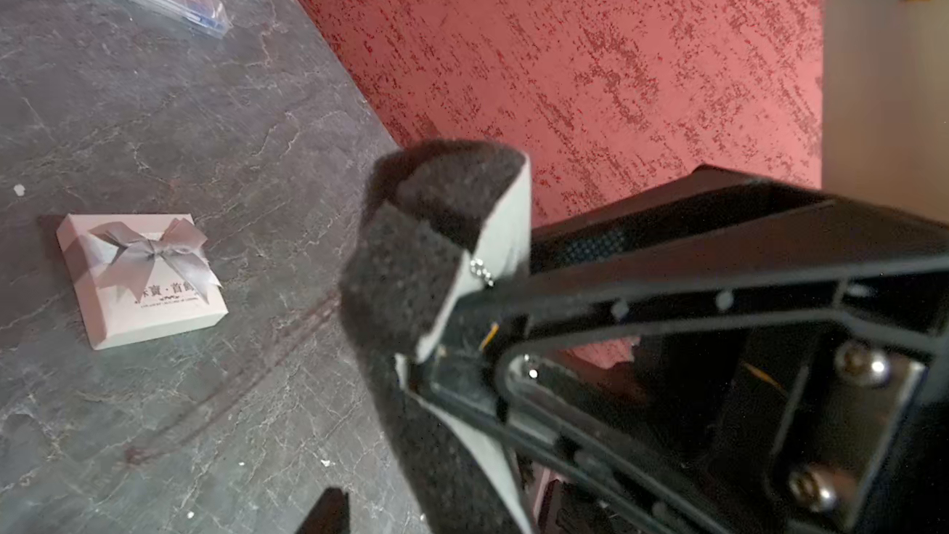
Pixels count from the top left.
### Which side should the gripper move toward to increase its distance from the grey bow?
right

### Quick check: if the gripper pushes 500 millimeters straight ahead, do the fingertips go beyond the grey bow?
yes

